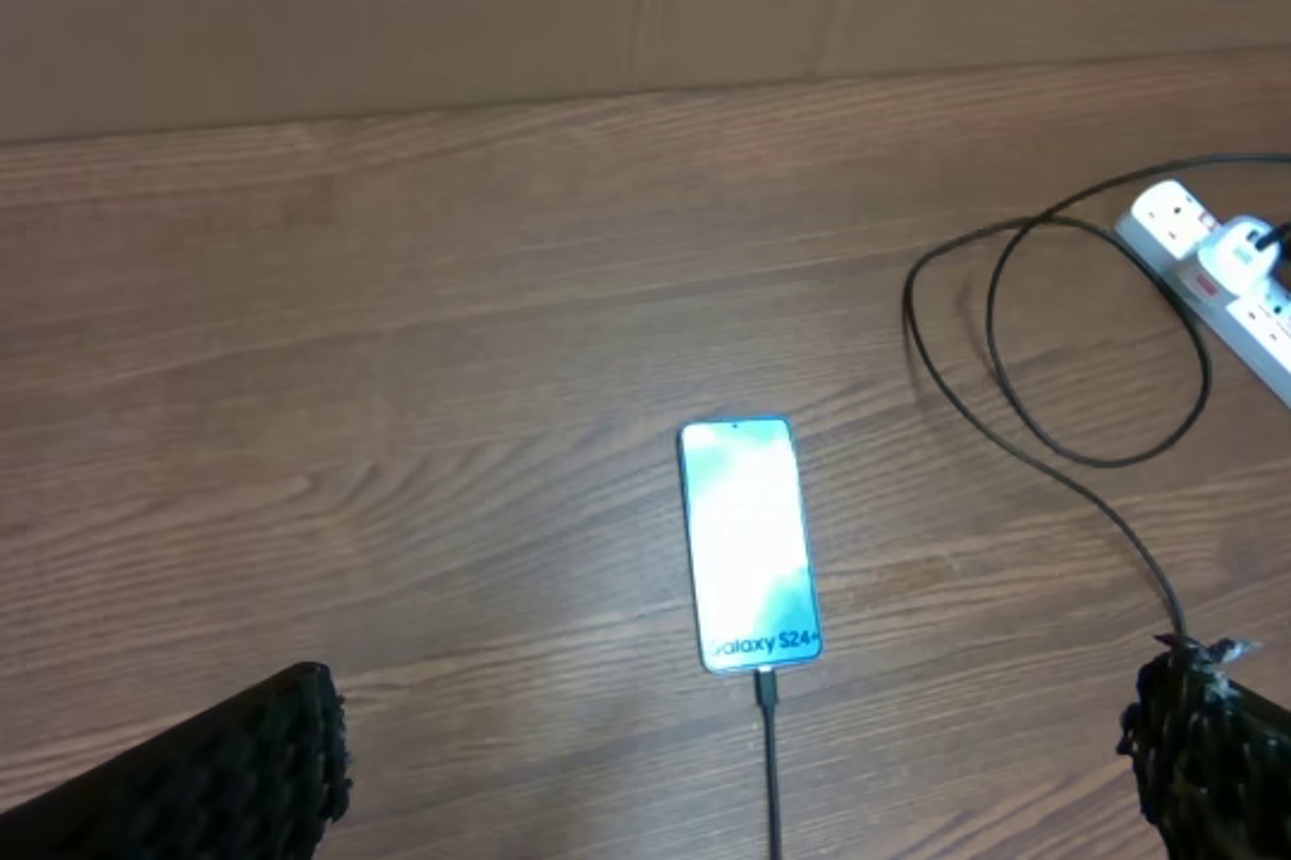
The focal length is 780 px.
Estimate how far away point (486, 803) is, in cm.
43.2
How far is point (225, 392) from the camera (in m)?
0.47
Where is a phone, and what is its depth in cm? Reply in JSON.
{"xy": [749, 545], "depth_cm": 49.4}
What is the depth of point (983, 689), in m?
0.50
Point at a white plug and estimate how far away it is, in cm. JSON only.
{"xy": [1206, 254], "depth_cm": 56.8}
